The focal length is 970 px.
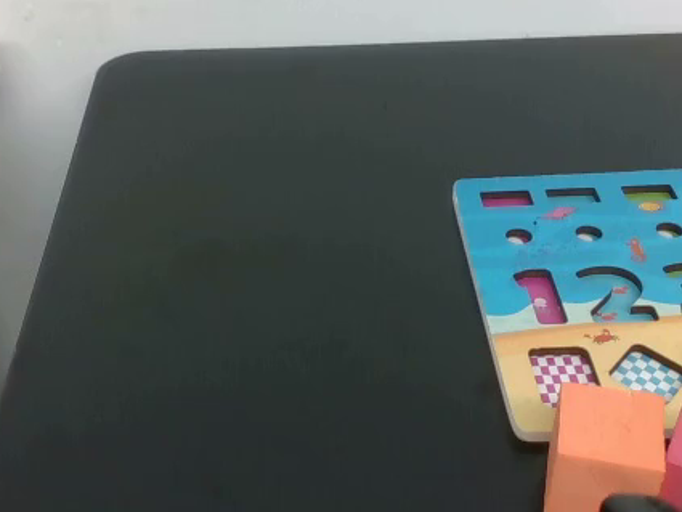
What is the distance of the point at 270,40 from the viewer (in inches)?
25.92

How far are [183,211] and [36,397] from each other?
0.143 metres

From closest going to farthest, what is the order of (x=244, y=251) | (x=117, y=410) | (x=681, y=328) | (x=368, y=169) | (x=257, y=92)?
(x=117, y=410), (x=681, y=328), (x=244, y=251), (x=368, y=169), (x=257, y=92)

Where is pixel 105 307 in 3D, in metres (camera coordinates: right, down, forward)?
(-0.106, 0.023, 0.433)

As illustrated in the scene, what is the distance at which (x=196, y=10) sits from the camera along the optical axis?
644 mm

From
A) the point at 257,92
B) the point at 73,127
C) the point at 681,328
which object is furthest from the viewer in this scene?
the point at 73,127

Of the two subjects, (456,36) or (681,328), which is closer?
(681,328)

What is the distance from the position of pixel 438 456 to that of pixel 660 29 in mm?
421

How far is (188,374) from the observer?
0.398 meters

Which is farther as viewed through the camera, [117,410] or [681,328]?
[681,328]

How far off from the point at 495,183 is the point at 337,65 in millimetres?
167

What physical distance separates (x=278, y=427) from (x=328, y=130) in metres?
0.237

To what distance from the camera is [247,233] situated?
48.2cm

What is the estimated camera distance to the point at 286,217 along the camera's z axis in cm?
49.3

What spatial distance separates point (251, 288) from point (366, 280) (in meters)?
0.054

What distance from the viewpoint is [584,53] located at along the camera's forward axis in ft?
2.130

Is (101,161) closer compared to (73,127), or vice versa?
(101,161)

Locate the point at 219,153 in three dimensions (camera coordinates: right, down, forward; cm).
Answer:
(-6.8, -5.7, 54.4)

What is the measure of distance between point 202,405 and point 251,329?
0.050m

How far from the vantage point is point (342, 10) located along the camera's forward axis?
0.651 metres

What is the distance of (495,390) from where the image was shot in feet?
1.295

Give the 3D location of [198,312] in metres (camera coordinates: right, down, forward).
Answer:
(-0.064, 0.025, 0.431)

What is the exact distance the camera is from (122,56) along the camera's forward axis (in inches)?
25.41
